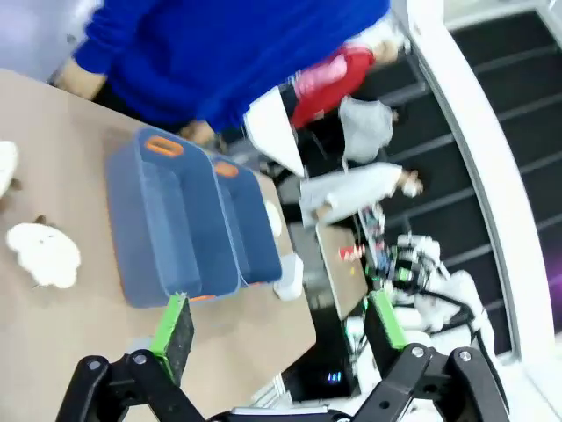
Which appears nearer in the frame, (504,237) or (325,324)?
(325,324)

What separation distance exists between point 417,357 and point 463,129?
4.036 metres

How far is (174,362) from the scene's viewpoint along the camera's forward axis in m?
0.106

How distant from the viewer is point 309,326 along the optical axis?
1033 millimetres

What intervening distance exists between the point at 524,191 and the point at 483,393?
402.0 centimetres

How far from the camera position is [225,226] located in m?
0.583

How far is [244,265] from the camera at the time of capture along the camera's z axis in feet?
2.518

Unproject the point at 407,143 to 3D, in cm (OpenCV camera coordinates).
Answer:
(162.8, -92.1, 379.1)

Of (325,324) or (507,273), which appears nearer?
(325,324)

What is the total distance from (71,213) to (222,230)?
0.277 meters

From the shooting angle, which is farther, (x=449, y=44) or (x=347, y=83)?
(x=449, y=44)

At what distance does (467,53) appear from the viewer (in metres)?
3.239

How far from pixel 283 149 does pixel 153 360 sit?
4.426 feet

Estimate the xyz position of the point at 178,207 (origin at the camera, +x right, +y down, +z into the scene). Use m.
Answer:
(-0.202, -0.016, 0.610)

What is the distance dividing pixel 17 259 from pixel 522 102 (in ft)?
14.615

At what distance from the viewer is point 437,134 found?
360.4 centimetres

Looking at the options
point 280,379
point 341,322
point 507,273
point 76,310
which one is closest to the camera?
point 76,310

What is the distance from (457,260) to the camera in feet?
11.204

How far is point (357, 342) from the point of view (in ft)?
6.455

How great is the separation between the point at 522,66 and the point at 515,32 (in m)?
0.559

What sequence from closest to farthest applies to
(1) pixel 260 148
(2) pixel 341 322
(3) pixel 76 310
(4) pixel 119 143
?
1. (3) pixel 76 310
2. (4) pixel 119 143
3. (1) pixel 260 148
4. (2) pixel 341 322

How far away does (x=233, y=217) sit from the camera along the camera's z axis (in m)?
0.789

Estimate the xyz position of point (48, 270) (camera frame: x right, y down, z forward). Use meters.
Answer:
(-0.264, 0.062, 0.291)
